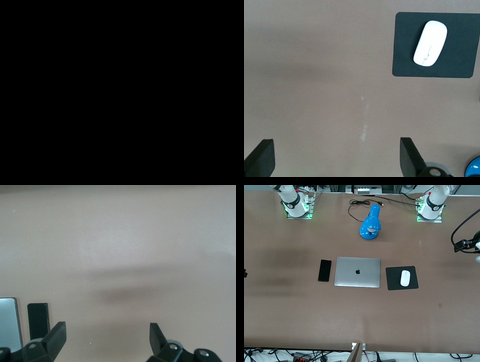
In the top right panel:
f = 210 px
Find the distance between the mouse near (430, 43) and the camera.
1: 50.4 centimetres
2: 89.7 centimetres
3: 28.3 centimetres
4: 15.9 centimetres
1: 50.4 centimetres
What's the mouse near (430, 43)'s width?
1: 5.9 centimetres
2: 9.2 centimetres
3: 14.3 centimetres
1: 5.9 centimetres
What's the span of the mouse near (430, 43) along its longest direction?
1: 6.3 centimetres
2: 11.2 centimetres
2: 11.2 centimetres
